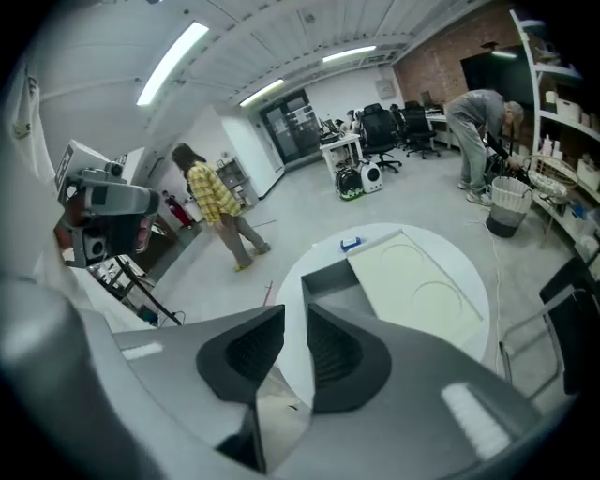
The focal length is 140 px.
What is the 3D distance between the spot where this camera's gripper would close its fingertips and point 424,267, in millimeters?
250

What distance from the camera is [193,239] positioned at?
2.756 meters

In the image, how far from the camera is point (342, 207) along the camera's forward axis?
1837 millimetres

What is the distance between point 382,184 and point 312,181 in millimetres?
1722

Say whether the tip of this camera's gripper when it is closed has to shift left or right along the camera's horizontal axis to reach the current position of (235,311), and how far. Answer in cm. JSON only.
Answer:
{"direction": "left", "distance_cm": 58.6}

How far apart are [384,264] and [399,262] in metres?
0.029

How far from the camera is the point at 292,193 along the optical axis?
3039 millimetres

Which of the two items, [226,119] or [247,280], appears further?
[226,119]

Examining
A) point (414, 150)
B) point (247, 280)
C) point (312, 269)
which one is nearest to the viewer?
point (312, 269)

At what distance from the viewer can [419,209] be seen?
1.219 meters

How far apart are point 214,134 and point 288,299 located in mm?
4132

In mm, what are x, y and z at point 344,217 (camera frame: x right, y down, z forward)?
(589, -204, 1657)

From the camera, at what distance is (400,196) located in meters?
1.498

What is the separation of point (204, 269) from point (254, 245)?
117.0cm

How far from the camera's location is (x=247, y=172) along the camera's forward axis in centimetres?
335.5

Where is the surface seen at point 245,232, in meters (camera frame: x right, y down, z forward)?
(-0.591, -0.031, 1.585)

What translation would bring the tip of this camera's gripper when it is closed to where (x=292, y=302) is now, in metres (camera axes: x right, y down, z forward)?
(-0.001, 0.126, 0.245)

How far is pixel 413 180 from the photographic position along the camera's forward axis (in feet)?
5.261

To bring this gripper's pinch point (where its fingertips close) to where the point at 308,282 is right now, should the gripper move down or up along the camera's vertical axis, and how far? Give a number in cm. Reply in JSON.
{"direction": "down", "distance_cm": 6.4}

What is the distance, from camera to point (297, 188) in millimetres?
3144

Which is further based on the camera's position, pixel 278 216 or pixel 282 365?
pixel 278 216

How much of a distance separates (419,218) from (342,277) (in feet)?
4.611

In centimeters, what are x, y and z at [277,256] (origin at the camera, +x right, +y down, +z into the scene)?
(-22.5, 25.6, 164.2)

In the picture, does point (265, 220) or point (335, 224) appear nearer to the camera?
point (335, 224)

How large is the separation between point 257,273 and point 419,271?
1548mm

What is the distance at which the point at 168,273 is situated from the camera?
2081mm

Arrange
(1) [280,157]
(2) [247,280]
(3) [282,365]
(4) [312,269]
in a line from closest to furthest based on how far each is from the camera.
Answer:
(3) [282,365], (4) [312,269], (2) [247,280], (1) [280,157]
